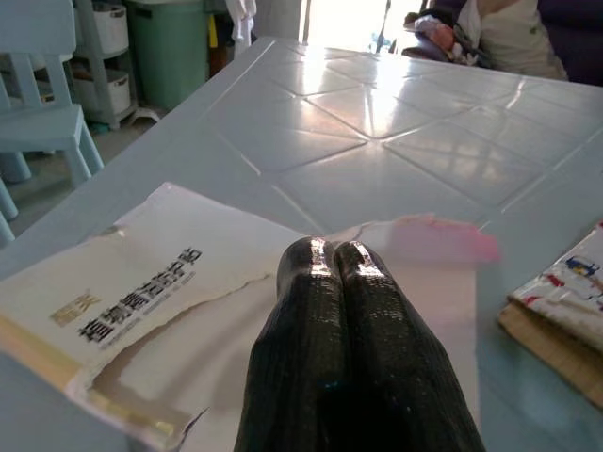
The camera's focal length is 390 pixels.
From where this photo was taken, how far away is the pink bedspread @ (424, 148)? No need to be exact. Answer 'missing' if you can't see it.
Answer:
missing
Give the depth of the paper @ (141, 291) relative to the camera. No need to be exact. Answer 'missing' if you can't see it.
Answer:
Its depth is about 14 centimetres.
